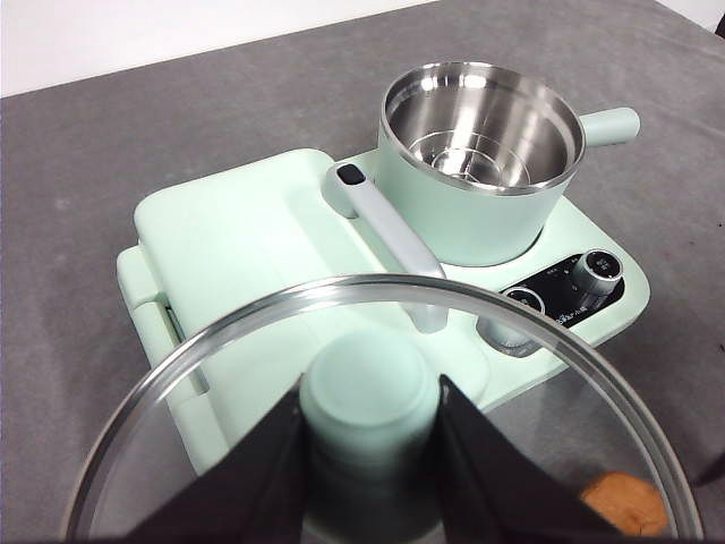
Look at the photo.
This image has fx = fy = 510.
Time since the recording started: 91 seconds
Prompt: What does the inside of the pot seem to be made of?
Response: It seems to be made of shiny metal, like stainless steel.

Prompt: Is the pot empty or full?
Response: It looks empty.

Prompt: Give the depth of the spot at (232, 280) relative to the camera.
Response: 34.9 centimeters

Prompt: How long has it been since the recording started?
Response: It has been 91 seconds since the recording started.

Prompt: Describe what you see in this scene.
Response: A pale green cooking appliance sits on a dark grey surface, with a pot on one side, a closed flat cover with a handle on the other, and control dials at the front. In the foreground, a dark gripper is at a clear lid with a pale green knob. A brownish-orange object is partly visible near the bottom right.

